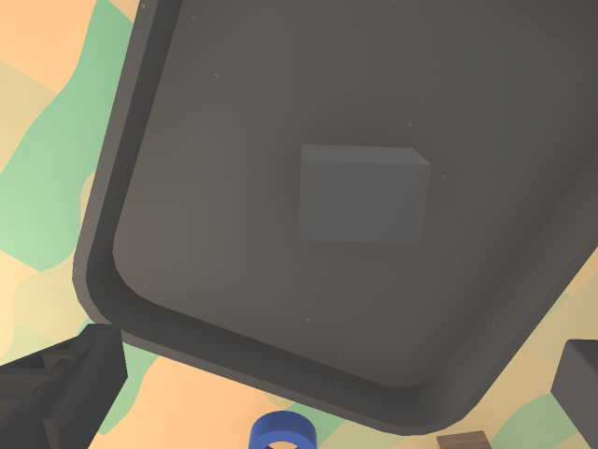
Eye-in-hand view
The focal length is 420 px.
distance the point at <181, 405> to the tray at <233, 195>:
18.0 centimetres
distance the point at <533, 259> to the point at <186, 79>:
23.5 centimetres
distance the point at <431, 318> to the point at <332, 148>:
14.1 centimetres
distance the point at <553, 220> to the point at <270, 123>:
18.3 centimetres
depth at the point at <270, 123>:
24.6 centimetres
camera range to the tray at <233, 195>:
26.3 centimetres
